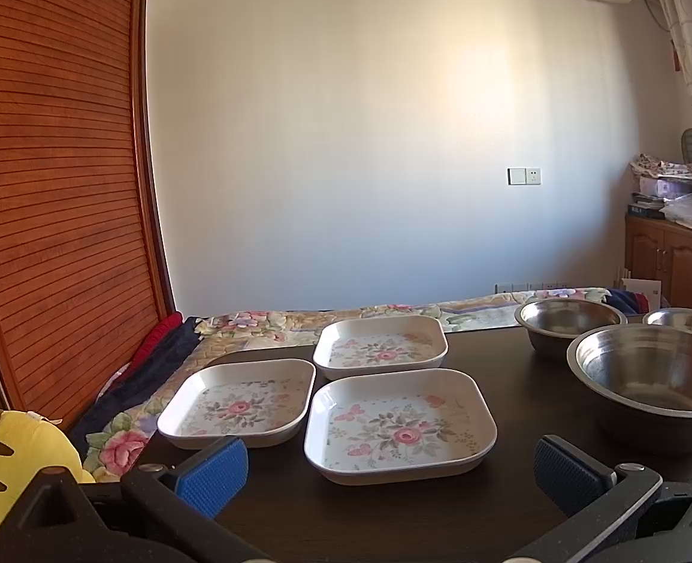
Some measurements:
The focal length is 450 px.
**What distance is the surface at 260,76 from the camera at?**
2114 mm

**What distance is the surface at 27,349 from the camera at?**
733 mm

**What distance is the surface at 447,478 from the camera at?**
291 mm

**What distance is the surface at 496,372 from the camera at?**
444 mm

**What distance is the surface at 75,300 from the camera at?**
921 mm

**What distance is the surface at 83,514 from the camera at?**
68 mm

